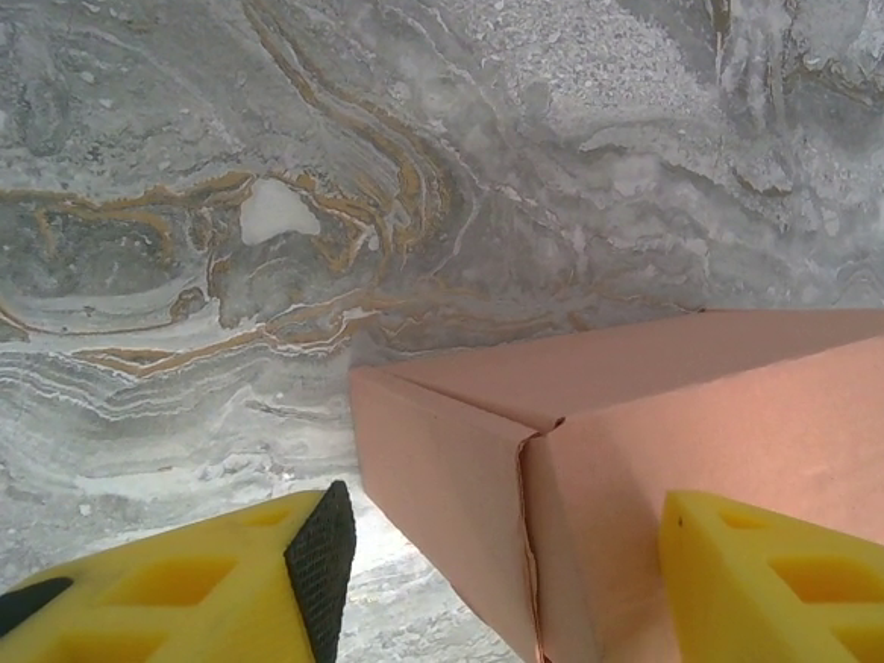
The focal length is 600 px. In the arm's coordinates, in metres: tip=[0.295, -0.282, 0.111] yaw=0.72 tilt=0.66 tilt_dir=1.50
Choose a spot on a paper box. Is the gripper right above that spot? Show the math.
Paper box: at (523, 461)
Where the gripper would land: (501, 523)
Gap right in the picture ≈ 0.001 m
Gap up in the picture ≈ 0.011 m
Picture right, in the arm's axes = (cos(yaw), sin(yaw)) = (cos(0.72), sin(0.72)) = (0.752, 0.659)
Picture up, in the arm's axes = (-sin(yaw), cos(yaw)) = (-0.659, 0.752)
Move = gap right × picture right + gap up × picture up = 0.001 × (0.752, 0.659) + 0.011 × (-0.659, 0.752) = (-0.006, 0.009) m
Goal = tip + move = (0.295, -0.282) + (-0.006, 0.009) = (0.289, -0.273) m
Length of the move = √((-0.006)² + 0.009²) = 0.011 m
Lined up (within 0.02 m)? 0.011 < 0.02, so yes
